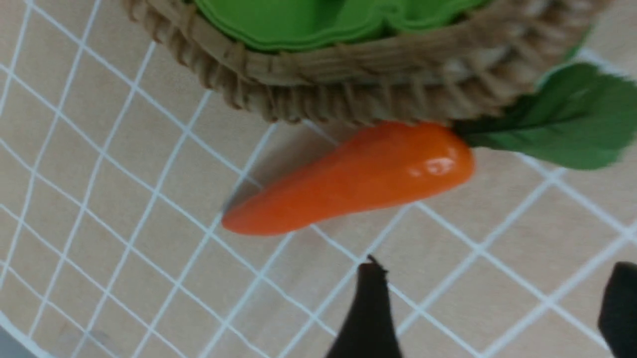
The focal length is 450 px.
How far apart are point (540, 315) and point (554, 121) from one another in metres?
0.110

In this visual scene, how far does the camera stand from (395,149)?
0.554ft

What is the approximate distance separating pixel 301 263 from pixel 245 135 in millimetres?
76

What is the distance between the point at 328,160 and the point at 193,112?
94 millimetres

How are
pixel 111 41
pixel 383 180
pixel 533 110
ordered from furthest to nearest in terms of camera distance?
pixel 111 41
pixel 383 180
pixel 533 110

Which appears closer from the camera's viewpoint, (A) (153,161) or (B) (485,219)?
(B) (485,219)

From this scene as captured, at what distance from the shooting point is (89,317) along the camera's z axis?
1.081ft

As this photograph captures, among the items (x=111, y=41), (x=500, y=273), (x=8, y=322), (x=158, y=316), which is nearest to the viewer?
(x=500, y=273)

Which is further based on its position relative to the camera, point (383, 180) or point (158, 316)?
point (158, 316)

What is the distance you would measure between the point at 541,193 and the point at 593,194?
0.064 feet

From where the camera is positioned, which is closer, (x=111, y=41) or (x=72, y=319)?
(x=111, y=41)

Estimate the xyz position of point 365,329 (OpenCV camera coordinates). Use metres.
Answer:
(0.008, 0.028, 0.086)

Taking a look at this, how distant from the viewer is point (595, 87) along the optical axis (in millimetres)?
136

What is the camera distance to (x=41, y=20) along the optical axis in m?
0.263

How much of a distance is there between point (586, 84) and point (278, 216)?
0.446 ft

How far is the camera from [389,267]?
0.229 m

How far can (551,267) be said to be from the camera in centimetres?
20.1

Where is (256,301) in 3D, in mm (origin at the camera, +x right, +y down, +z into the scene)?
(-39, 69, 267)

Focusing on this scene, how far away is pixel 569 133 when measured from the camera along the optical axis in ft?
0.455

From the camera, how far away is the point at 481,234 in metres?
0.208

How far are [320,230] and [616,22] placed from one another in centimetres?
15.6

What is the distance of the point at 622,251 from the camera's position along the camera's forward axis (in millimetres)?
189

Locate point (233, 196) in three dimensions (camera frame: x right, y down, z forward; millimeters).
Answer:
(-49, 7, 251)
